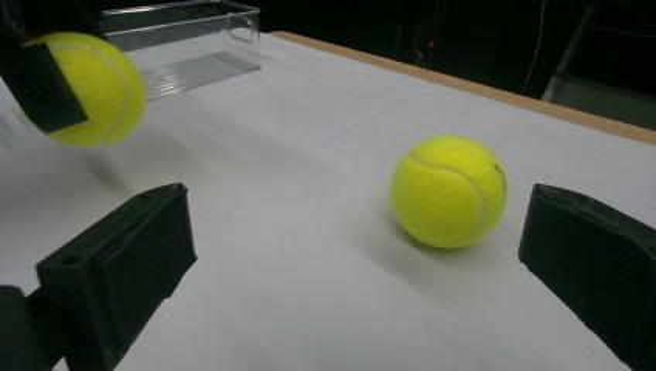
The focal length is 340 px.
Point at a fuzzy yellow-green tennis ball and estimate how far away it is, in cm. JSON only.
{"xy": [101, 73], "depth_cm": 18.3}
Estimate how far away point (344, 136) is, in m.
0.32
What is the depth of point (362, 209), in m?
0.24
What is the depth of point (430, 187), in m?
0.17
